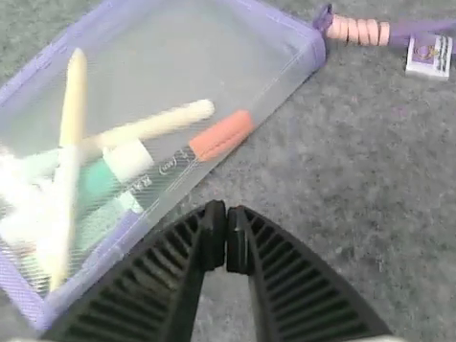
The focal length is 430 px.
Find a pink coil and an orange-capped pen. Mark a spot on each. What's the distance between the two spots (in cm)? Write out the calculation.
Pink coil: at (358, 31), depth ≈ 29.7 cm
Orange-capped pen: at (220, 134), depth ≈ 24.9 cm
Offset across the image ≈ 11.6 cm
Depth offset = 29.7 − 24.9 = 4.8 cm
Straight-line distance = √(offset across the image² + depth offset²) = √(11.6² + 4.8²) = 12.6 cm
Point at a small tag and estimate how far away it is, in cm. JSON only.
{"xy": [428, 57], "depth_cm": 29.5}
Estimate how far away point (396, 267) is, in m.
0.22
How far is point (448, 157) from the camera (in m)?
0.26
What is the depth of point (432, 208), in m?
0.24
